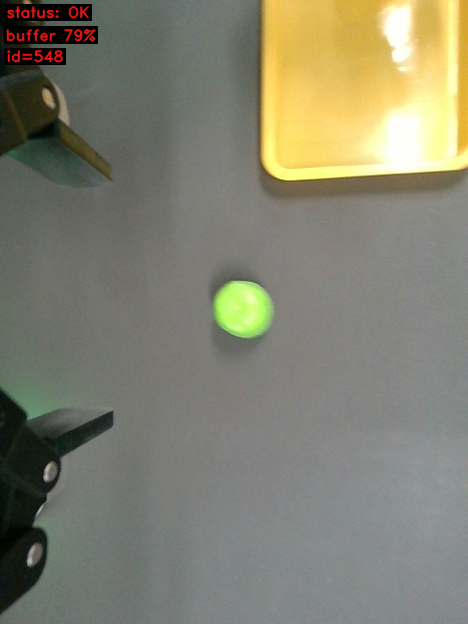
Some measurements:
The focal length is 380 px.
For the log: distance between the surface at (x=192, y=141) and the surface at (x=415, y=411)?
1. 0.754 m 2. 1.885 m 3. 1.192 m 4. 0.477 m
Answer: 4.
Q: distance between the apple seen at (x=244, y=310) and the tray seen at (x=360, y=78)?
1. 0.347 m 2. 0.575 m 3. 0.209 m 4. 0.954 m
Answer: 1.
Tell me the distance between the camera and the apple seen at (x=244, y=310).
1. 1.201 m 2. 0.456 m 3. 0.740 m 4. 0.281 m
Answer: 2.
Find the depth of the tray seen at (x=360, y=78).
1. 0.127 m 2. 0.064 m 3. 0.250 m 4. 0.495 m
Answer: 4.
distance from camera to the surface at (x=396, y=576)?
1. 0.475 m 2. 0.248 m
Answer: 1.
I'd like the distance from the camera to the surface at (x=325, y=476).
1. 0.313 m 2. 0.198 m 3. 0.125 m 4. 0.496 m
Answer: 4.
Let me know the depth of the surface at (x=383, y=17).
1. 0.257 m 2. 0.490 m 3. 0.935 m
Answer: 2.
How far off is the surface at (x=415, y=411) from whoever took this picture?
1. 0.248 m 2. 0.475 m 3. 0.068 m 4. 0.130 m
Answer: 2.
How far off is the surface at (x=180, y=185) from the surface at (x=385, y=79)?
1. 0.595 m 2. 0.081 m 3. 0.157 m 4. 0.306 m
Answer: 4.
